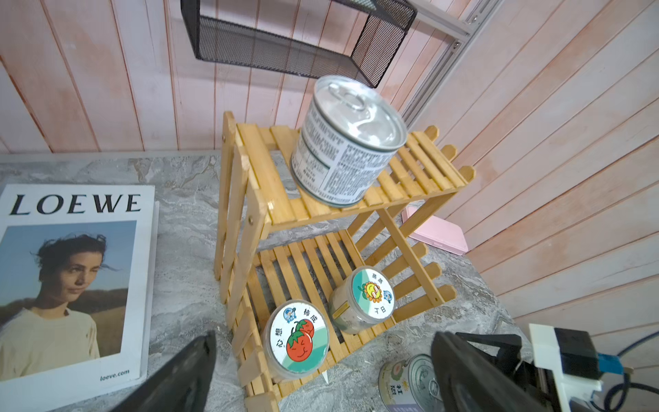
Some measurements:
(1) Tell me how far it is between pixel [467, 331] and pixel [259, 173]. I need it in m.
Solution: 0.594 m
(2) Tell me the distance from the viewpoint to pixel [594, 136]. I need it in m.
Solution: 0.489 m
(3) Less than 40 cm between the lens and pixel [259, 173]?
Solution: yep
